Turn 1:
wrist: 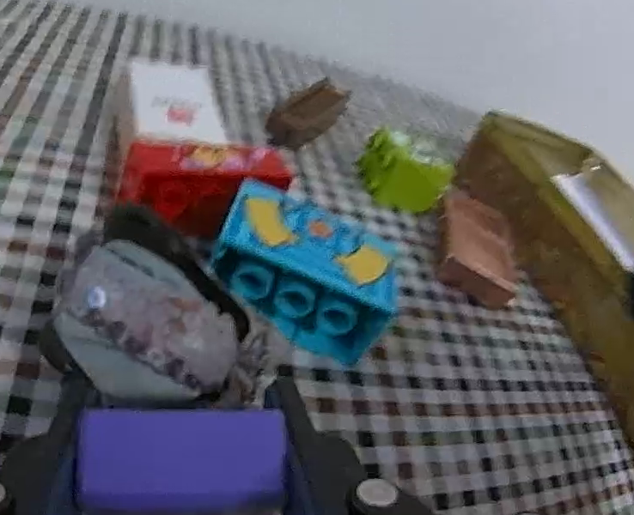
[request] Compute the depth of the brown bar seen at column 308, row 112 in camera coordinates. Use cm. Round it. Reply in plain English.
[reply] Roughly 29 cm.
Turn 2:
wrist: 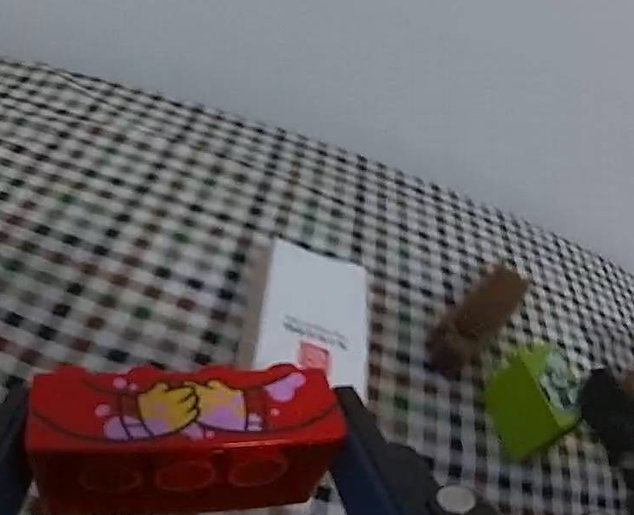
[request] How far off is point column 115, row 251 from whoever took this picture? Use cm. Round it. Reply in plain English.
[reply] The depth is 20 cm.
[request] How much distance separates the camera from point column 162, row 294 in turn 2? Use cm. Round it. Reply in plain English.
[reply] About 20 cm from the camera.
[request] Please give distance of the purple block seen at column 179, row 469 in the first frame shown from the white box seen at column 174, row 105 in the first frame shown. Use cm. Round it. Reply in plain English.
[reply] I'd say 16 cm.
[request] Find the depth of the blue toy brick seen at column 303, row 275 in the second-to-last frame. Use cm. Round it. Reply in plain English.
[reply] 16 cm or so.
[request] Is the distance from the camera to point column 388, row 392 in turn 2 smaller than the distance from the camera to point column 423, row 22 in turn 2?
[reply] Yes.
